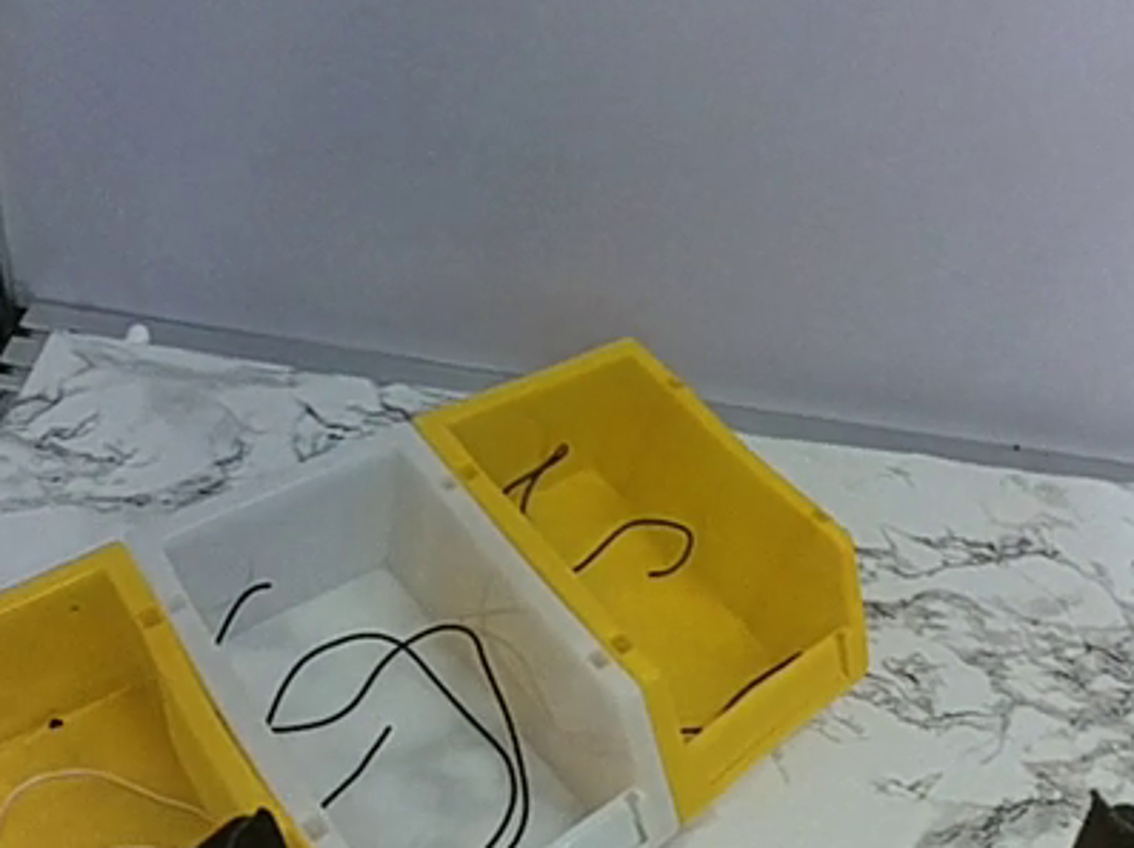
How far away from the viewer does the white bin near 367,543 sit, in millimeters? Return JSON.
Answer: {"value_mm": 381}
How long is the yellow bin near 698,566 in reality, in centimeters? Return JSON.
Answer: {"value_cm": 18.1}
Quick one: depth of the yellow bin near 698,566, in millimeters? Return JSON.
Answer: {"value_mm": 445}
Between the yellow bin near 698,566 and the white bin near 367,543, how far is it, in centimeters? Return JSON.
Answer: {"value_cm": 15.3}
